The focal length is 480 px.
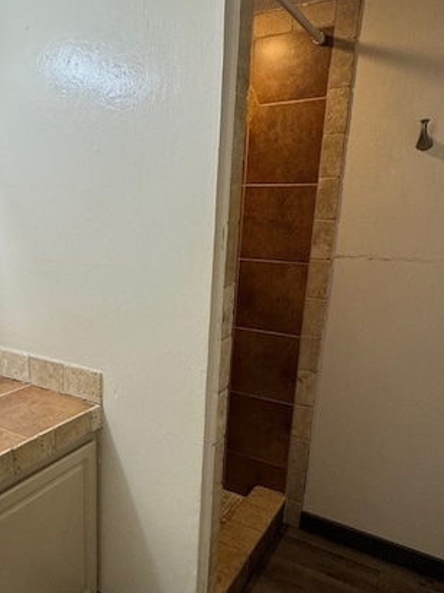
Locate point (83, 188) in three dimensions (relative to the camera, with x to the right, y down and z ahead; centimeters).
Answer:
(-44, -32, 147)

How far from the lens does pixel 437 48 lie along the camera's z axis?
196cm

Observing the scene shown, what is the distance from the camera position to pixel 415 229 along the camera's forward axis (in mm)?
2032

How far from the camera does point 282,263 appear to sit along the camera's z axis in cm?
234

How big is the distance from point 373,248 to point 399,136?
411 mm

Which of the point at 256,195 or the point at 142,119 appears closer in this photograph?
the point at 142,119

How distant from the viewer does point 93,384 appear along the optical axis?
154cm

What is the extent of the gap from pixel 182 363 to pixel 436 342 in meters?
1.13

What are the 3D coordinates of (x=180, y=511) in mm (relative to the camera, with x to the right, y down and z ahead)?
(-139, 683, 1458)

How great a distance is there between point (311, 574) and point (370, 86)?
197 cm

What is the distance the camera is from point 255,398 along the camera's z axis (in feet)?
8.03

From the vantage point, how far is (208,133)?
128 cm

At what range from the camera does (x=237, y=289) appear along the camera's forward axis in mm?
2483

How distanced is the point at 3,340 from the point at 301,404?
1.35 meters

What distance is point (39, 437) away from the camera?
4.26 ft

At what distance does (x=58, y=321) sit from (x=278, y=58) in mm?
1492

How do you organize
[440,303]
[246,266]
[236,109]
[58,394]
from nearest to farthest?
[236,109], [58,394], [440,303], [246,266]

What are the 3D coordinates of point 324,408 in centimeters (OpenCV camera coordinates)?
(44, 52, 224)

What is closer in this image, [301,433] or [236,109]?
[236,109]

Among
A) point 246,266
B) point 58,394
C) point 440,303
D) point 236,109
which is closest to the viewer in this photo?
point 236,109

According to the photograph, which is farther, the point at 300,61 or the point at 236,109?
the point at 300,61

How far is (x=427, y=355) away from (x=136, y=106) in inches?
57.0

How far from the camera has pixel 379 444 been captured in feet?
7.07
